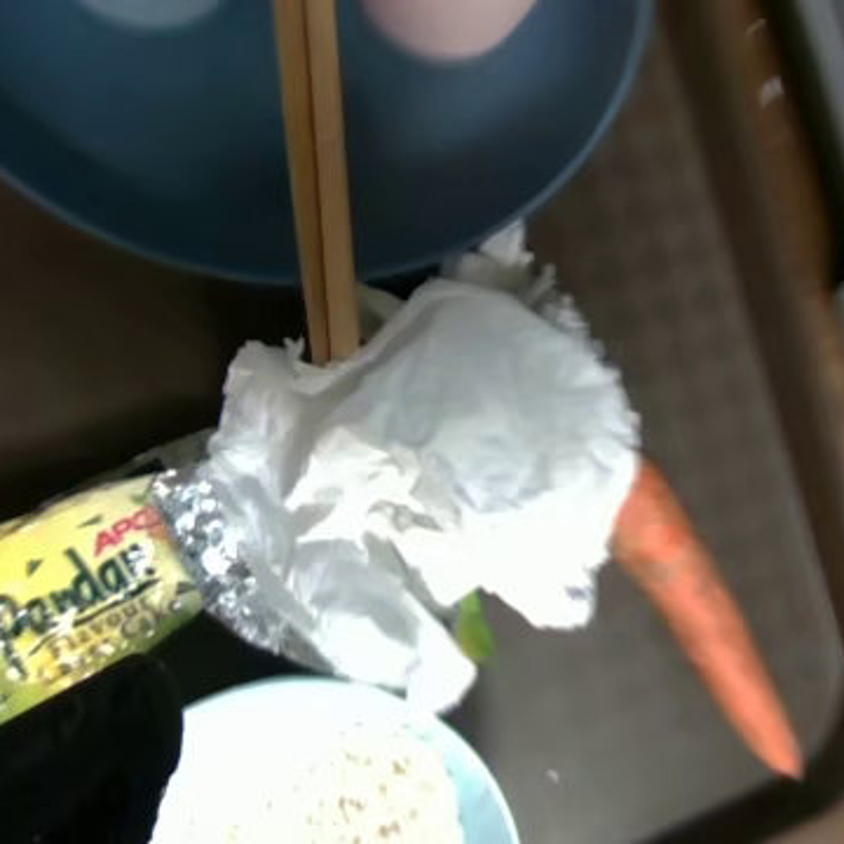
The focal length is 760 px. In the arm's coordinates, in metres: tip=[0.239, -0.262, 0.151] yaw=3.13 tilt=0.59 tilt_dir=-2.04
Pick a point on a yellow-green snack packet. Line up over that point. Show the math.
Yellow-green snack packet: pixel (10, 610)
Going straight down, the gripper lands at: (404, 581)
Error right in the image ≈ -0.096 m
Error up in the image ≈ -0.008 m
Image right, in the arm's axes = (cos(yaw), sin(yaw)) = (cos(3.13), sin(3.13)) = (-1.000, 0.012)
Image up, in the arm's axes = (-sin(yaw), cos(yaw)) = (-0.012, -1.000)
Move = error right × image right + error up × image up = -0.096 × (-1.000, 0.012) + (-0.008) × (-0.012, -1.000) = (0.096, 0.007) m
Target = tip + move = (0.239, -0.262) + (0.096, 0.007) = (0.335, -0.255) m
Distance to move = √(0.096² + 0.007²) = 0.096 m
Lined up to begin with (within 0.02 m)? 0.096 ≥ 0.02, so no
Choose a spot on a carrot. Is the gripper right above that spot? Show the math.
Carrot: pixel (662, 552)
Going straight down, the gripper lands at: (404, 581)
Error right in the image ≈ 0.082 m
Error up in the image ≈ 0.004 m
Image right, in the arm's axes = (cos(yaw), sin(yaw)) = (cos(3.13), sin(3.13)) = (-1.000, 0.012)
Image up, in the arm's axes = (-sin(yaw), cos(yaw)) = (-0.012, -1.000)
Move = error right × image right + error up × image up = 0.082 × (-1.000, 0.012) + 0.004 × (-0.012, -1.000) = (-0.082, -0.003) m
Target = tip + move = (0.239, -0.262) + (-0.082, -0.003) = (0.157, -0.265) m
Distance to move = √((-0.082)² + (-0.003)²) = 0.082 m
Lined up (within 0.02 m)? 0.082 ≥ 0.02, so no
